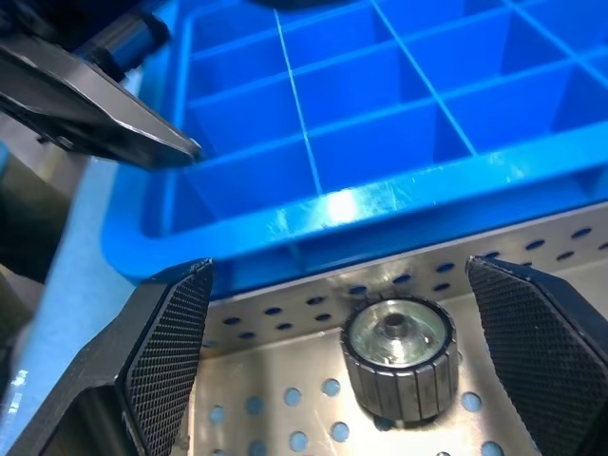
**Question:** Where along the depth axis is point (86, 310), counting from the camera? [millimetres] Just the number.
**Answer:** 184

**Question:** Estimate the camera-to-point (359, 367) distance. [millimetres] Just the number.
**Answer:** 109

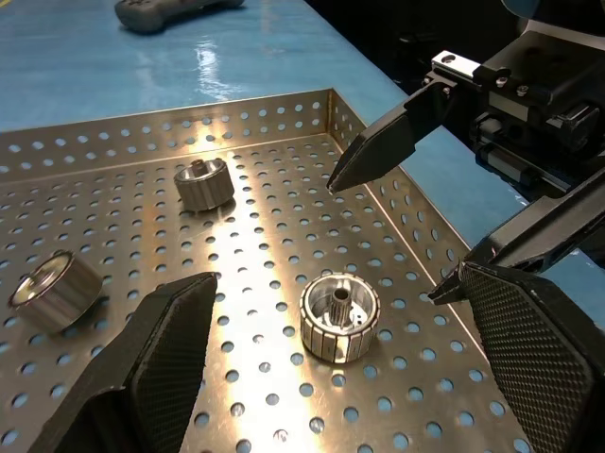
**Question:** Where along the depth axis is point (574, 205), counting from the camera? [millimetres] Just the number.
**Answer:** 117

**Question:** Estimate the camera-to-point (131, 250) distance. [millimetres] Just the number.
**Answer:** 220

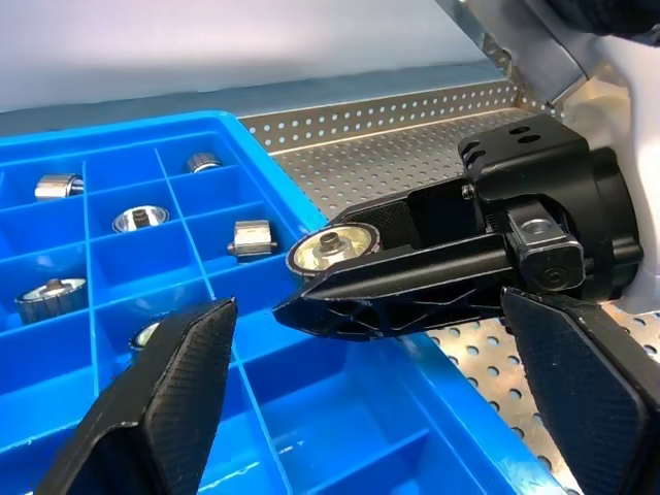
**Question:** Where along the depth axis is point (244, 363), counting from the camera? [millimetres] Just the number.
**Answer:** 163

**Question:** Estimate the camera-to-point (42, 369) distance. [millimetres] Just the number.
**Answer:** 189

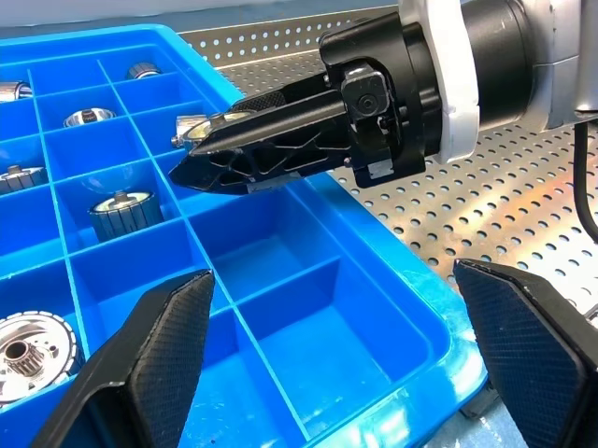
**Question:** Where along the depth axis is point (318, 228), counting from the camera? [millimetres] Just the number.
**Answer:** 176

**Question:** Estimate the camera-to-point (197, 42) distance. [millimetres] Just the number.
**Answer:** 429

